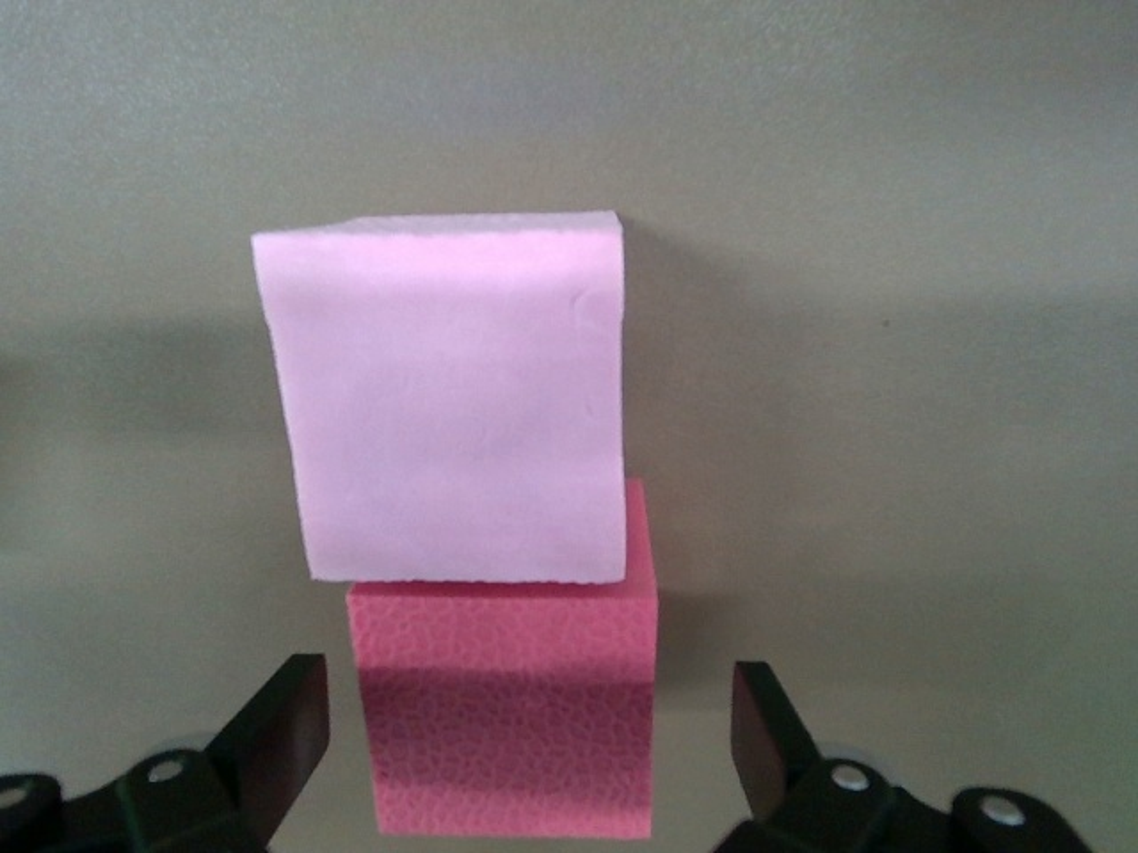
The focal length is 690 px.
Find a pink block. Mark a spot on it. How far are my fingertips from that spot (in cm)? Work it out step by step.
Where the fingertips would meet: pixel (531, 694), depth ≈ 16.4 cm
Pink block: pixel (507, 693), depth ≈ 13.4 cm
Ahead = object depth - fingertip depth = 13.4 - 16.4 = -3.0 cm
Right of the fingertips ≈ -0.3 cm
Down from the fingertips ≈ -1.2 cm
Straight-line distance = √(ahead² + right² + down²) = √((-3.0)² + (-0.3)² + (-1.2)²) = 3.2 cm
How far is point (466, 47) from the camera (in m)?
0.15
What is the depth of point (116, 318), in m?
0.17
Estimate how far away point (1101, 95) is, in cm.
14.7
